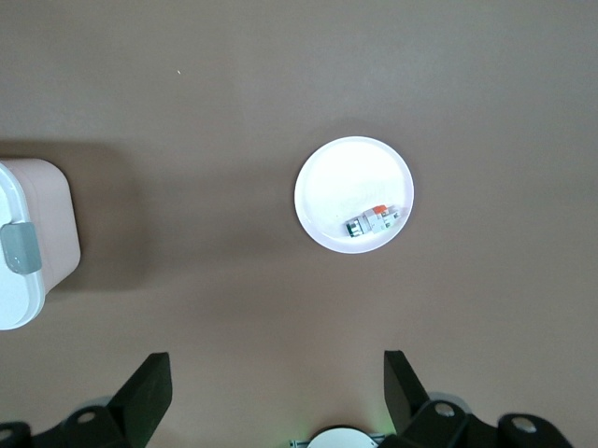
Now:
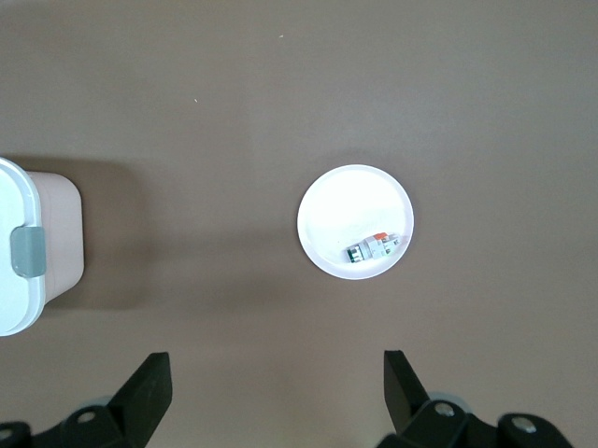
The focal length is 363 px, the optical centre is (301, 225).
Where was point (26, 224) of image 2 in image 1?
[14, 220]
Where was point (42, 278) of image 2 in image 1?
[39, 273]
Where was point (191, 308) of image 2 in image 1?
[192, 287]
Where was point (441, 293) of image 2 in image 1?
[441, 262]
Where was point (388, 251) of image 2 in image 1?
[387, 225]
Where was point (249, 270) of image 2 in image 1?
[248, 247]
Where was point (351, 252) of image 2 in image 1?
[350, 227]
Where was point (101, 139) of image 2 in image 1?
[81, 118]
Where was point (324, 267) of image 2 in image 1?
[323, 242]
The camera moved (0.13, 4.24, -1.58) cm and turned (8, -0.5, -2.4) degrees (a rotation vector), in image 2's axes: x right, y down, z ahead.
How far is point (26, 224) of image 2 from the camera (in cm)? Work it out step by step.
Match in image 1: (14, 220)
Lens distortion: small
Without the rotation = (14, 220) rotated by (-8, 0.5, 2.4) degrees = (17, 259)
Disparity in y = 259 - 224 = 35 px
Pixels from centre = 259 - 225 = 34 px
Depth = (focal length * move down - pixels from centre * move ahead) / disparity = (363 * 4.24 - 34 * (-1.58)) / 35 = (1539.12 - (-53.72)) / 35 = 1592.84 / 35 = 45.5 cm
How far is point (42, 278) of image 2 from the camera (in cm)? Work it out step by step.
Match in image 1: (39, 273)
Lens distortion: small
Without the rotation = (39, 273) rotated by (-8, 0.5, 2.4) degrees = (34, 314)
Disparity in y = 314 - 278 = 36 px
Pixels from centre = 314 - 225 = 89 px
Depth = (focal length * move down - pixels from centre * move ahead) / disparity = (363 * 4.24 - 89 * (-1.58)) / 36 = (1539.12 - (-140.62)) / 36 = 1679.74 / 36 = 46.7 cm
